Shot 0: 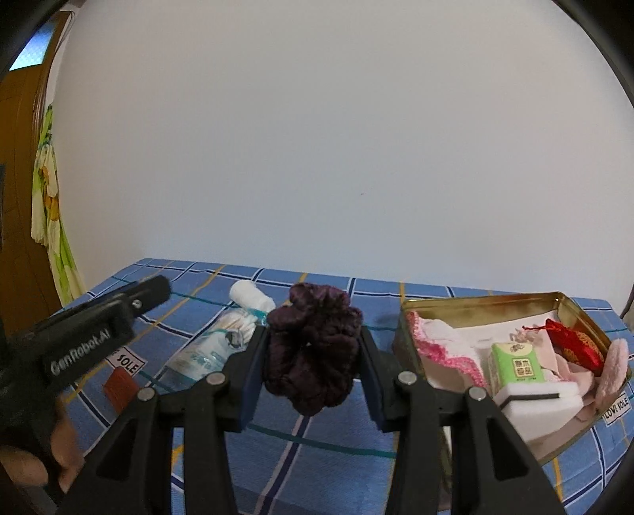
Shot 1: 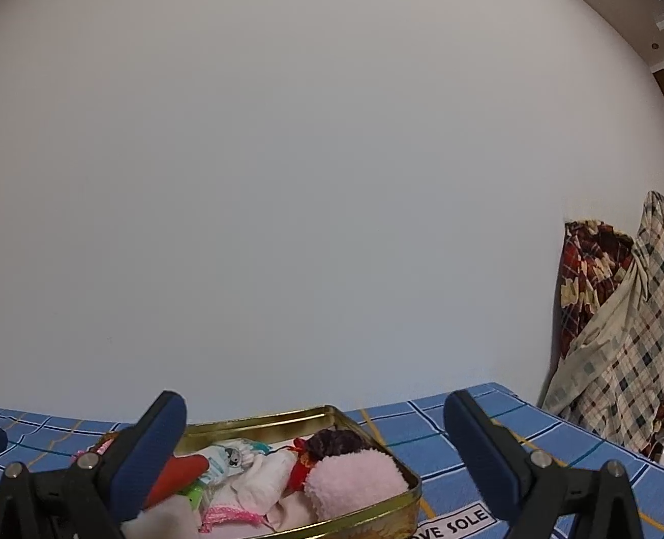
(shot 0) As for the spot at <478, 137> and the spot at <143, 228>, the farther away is the spot at <143, 228>.
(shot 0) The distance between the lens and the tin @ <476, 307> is 238 mm.
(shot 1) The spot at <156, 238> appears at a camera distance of 408 mm.
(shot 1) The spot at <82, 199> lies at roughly 383 mm from the camera.
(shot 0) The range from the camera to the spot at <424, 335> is 178 mm.
